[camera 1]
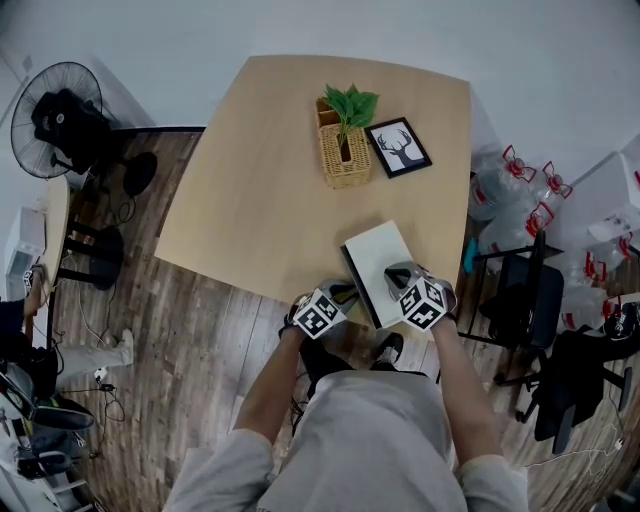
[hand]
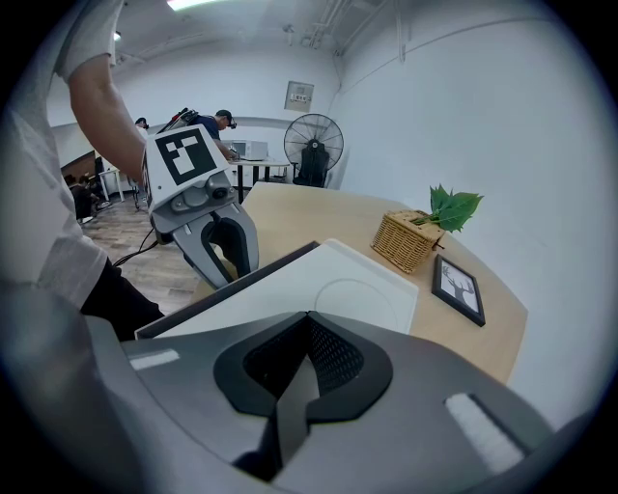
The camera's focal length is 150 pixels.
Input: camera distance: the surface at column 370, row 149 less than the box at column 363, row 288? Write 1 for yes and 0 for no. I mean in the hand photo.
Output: 0
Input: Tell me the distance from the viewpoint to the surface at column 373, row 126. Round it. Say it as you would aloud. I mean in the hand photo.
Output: One hundred twenty-three centimetres
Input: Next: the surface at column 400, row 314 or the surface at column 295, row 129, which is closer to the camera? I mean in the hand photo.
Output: The surface at column 400, row 314
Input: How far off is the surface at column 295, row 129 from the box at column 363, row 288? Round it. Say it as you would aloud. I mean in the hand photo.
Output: Two hundred thirty-seven centimetres
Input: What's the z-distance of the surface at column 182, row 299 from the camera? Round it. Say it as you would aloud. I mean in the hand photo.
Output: Eighty-nine centimetres
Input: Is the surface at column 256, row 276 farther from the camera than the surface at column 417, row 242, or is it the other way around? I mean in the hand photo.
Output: The surface at column 417, row 242
